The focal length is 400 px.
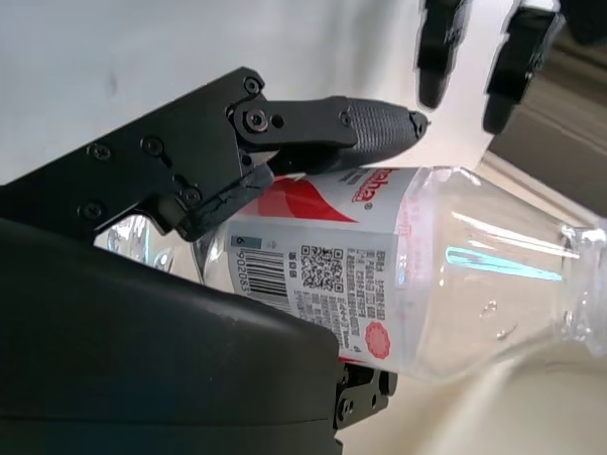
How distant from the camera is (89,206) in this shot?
7.0 cm

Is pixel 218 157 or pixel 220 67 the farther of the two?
pixel 220 67

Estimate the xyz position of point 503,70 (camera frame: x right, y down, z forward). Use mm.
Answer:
(140, -110, 273)

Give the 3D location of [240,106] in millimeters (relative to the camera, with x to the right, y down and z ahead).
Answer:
(-13, -26, 85)

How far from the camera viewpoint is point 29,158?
149 millimetres

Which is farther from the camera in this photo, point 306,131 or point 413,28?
point 413,28

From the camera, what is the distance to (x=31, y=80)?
0.442ft

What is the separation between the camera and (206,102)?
8.3 cm

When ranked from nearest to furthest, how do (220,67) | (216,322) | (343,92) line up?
(216,322), (220,67), (343,92)

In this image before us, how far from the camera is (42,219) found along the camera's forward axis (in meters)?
0.066

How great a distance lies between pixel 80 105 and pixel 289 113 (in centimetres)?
10.3

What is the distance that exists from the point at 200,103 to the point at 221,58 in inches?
4.58

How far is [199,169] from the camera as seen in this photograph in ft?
0.261

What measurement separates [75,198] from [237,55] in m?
0.144

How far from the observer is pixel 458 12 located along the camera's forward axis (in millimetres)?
264

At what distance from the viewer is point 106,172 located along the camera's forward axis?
72 mm

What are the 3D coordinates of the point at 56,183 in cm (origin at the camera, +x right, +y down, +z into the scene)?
(-4.2, -0.8, 6.8)

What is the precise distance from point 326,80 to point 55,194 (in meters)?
0.212

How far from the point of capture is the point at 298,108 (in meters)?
0.091

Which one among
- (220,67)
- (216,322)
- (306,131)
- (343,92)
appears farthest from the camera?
(343,92)

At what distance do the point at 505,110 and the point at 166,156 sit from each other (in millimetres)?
296
